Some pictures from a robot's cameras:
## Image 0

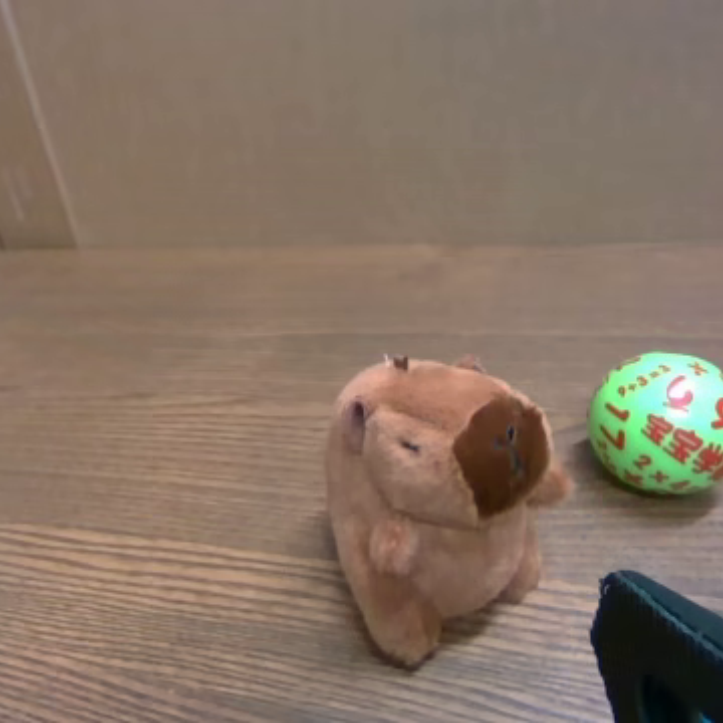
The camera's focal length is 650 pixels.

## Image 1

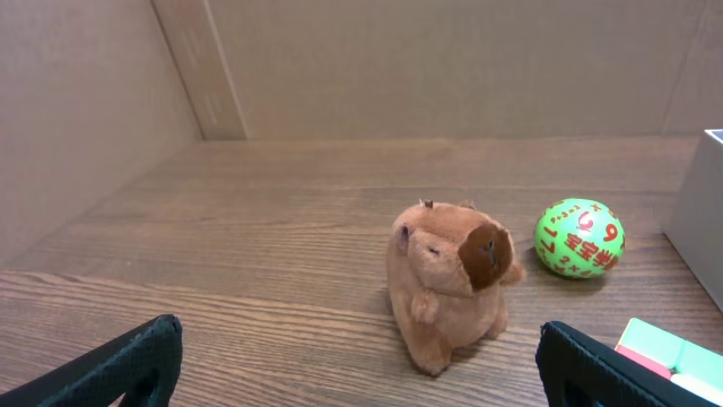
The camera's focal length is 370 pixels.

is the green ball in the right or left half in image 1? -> Right
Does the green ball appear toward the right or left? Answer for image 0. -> Right
